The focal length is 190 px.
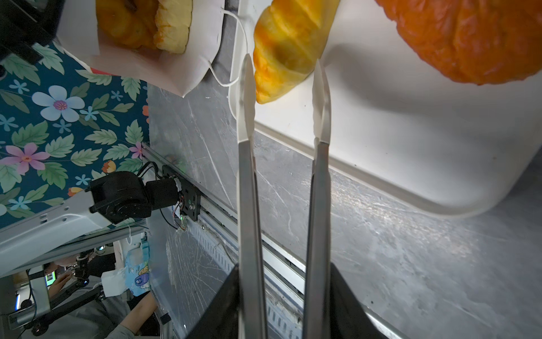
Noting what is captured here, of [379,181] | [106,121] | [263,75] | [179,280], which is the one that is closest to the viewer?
[379,181]

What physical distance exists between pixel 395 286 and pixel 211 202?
33.5 centimetres

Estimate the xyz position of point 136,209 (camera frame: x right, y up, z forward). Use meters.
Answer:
(-0.286, -0.083, 0.368)

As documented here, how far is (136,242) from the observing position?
29.45 inches

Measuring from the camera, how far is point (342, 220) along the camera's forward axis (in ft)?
0.679

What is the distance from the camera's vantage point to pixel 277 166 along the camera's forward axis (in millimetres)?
261

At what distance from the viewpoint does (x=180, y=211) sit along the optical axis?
476 mm

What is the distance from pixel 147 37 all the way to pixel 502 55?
19.86 inches

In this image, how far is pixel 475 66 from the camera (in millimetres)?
108

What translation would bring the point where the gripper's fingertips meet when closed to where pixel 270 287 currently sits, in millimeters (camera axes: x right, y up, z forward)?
(-19, -126, 196)

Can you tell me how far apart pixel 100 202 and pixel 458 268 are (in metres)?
0.500

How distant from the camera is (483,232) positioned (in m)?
0.136

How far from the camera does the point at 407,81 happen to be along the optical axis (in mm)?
153

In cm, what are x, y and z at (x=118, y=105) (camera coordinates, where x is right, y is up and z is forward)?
(-52.3, 17.3, 60.0)

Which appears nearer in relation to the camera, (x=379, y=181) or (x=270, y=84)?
(x=379, y=181)

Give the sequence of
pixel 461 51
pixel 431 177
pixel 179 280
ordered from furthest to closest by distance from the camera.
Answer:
pixel 179 280 → pixel 431 177 → pixel 461 51

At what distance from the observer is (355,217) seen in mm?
197

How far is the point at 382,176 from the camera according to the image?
0.174m

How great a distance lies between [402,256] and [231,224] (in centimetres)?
26.8

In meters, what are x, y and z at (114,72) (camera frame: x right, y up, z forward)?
(-0.233, 0.118, 0.262)

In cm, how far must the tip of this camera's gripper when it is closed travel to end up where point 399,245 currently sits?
13.4

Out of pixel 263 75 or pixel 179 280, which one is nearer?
pixel 263 75

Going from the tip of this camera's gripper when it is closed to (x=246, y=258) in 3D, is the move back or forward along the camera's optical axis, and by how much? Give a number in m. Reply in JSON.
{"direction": "back", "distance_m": 0.019}

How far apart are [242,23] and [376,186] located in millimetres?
265

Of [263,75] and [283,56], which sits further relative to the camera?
[263,75]

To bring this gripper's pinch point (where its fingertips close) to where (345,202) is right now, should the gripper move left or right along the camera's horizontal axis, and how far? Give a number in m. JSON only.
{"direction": "right", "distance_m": 0.066}
